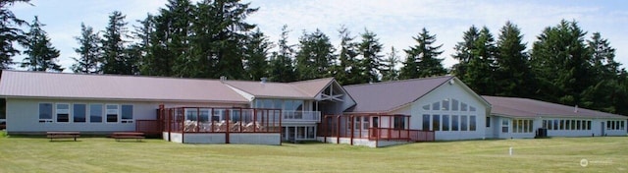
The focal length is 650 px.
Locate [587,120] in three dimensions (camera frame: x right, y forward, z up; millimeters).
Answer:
(22783, 54125, -2822)

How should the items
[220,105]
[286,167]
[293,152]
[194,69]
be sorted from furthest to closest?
[194,69], [220,105], [293,152], [286,167]

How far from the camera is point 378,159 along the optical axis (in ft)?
74.5

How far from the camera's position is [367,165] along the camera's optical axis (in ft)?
64.4

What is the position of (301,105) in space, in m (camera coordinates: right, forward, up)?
(-0.87, 45.91, -1.35)

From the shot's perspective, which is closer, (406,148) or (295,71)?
(406,148)

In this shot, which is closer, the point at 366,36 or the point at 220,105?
the point at 220,105

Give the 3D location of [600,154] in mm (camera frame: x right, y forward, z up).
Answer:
(11297, 25641, -2693)

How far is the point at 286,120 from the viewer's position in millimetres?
44281

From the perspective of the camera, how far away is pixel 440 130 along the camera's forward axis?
43438 millimetres

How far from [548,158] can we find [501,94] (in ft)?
166

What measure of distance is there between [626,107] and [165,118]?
205ft

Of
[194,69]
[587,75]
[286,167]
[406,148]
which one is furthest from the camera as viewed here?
[587,75]

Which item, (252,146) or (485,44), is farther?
(485,44)

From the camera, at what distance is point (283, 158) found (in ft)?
75.6

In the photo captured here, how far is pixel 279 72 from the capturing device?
2950 inches

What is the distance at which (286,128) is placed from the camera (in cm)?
4491

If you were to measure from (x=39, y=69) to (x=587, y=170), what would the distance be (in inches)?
2537

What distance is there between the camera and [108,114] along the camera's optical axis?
39906 millimetres

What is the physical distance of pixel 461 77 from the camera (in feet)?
243

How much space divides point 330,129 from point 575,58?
4022 cm

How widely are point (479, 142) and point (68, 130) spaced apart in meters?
24.5

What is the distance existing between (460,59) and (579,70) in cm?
1347
